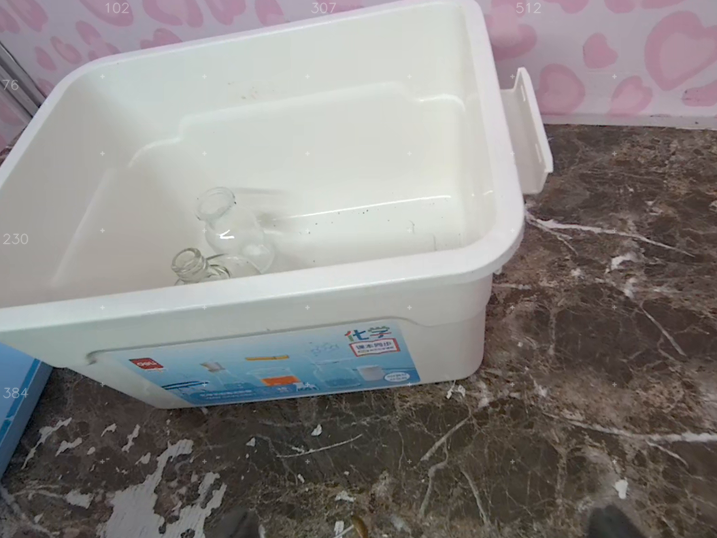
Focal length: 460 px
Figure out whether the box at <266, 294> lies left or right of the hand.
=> Left.
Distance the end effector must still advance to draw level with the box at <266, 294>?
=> 4.7 inches.
